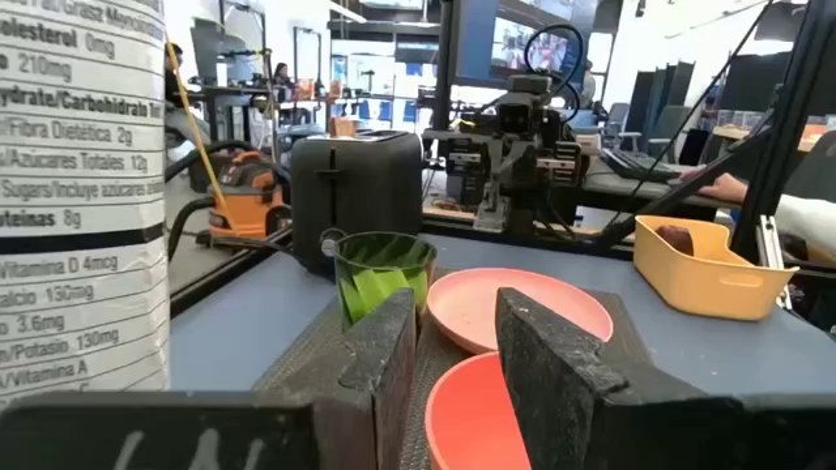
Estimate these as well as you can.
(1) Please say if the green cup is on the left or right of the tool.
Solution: left
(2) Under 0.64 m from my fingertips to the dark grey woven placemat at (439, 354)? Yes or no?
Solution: yes
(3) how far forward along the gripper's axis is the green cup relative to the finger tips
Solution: about 0.202 m
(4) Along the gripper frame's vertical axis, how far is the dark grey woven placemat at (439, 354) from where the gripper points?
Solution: down by 0.189 m
